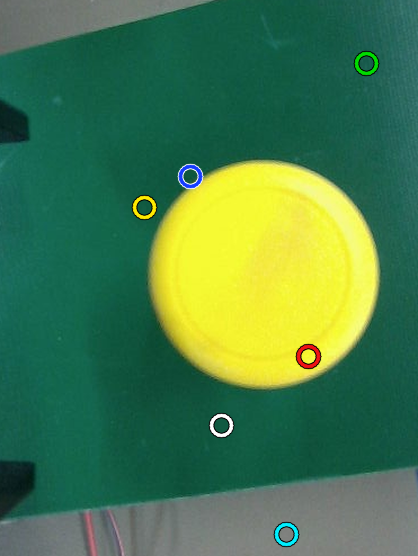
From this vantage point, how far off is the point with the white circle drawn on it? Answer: 16 centimeters
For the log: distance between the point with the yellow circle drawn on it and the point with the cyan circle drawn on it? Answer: 16 centimeters
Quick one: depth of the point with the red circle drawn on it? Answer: 12 centimeters
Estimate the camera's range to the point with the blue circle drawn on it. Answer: 16 centimeters
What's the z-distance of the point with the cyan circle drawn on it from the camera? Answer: 23 centimeters
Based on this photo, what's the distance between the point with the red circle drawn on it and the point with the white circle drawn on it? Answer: 5 centimeters
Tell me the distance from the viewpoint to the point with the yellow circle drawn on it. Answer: 16 centimeters
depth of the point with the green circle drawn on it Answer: 15 centimeters
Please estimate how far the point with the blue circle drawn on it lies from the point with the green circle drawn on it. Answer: 6 centimeters
